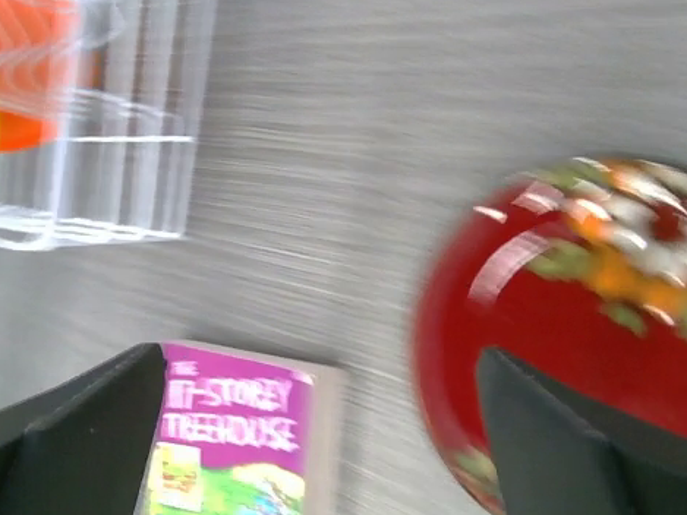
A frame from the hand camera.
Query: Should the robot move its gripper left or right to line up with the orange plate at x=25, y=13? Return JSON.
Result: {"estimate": "left"}
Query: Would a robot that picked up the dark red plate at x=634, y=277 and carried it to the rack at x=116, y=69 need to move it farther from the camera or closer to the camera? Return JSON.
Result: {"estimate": "farther"}
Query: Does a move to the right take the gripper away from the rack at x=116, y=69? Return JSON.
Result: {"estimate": true}
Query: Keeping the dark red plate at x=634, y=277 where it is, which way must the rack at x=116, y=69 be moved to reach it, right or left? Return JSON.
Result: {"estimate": "right"}
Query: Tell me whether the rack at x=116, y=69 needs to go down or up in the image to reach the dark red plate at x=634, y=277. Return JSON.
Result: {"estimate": "down"}
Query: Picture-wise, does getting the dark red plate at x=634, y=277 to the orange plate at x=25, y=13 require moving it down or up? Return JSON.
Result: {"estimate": "up"}
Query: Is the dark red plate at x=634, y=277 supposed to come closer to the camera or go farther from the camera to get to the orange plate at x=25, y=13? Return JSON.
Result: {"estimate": "farther"}
